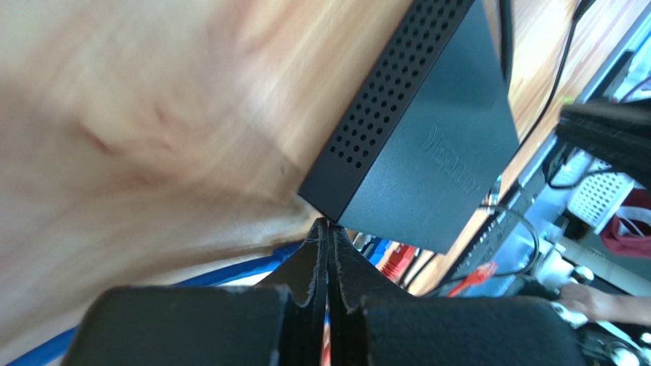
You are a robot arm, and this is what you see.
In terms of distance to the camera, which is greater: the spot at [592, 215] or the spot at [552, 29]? spot at [592, 215]
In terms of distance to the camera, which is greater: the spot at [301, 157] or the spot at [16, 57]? spot at [301, 157]
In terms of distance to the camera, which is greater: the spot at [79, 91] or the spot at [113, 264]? spot at [113, 264]
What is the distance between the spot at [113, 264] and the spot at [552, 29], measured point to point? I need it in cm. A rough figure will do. 31
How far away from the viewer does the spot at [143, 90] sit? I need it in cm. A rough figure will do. 9
